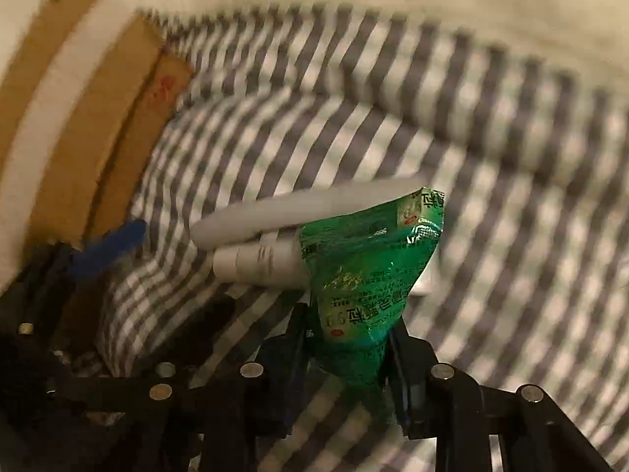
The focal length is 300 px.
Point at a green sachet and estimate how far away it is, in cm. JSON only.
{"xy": [367, 258], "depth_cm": 8.4}
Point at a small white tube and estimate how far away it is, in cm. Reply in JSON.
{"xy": [236, 222], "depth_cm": 14.2}
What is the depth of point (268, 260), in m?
0.133
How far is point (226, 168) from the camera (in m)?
0.165
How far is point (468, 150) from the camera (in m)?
0.136
